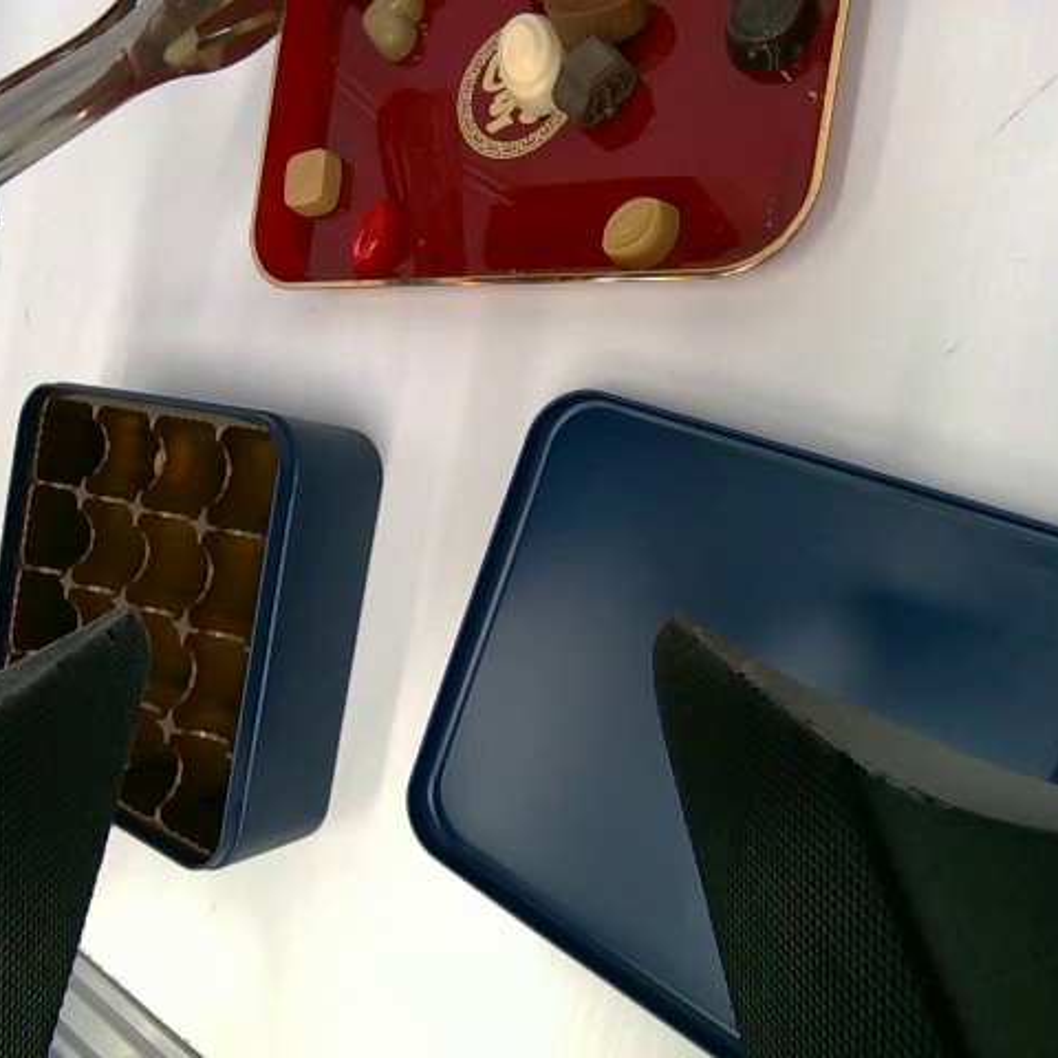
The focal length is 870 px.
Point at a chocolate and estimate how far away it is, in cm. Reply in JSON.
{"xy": [598, 78], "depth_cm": 29.1}
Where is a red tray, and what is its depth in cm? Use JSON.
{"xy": [505, 199], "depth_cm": 33.4}
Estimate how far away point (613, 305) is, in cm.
30.9
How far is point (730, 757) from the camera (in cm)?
11.3
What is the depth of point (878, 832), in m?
0.077
